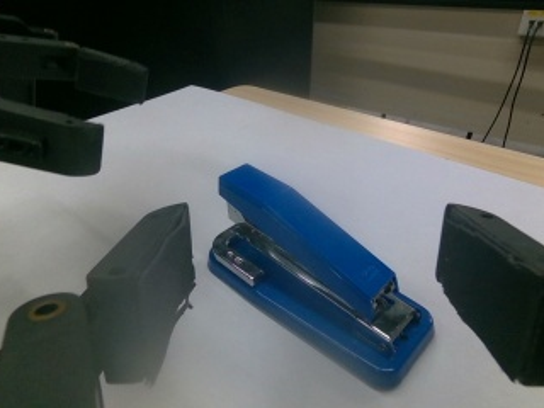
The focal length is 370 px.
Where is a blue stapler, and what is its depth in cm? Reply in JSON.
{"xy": [288, 259], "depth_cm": 20.2}
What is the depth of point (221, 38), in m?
0.916
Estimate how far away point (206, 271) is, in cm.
23.3
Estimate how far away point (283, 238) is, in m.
0.190
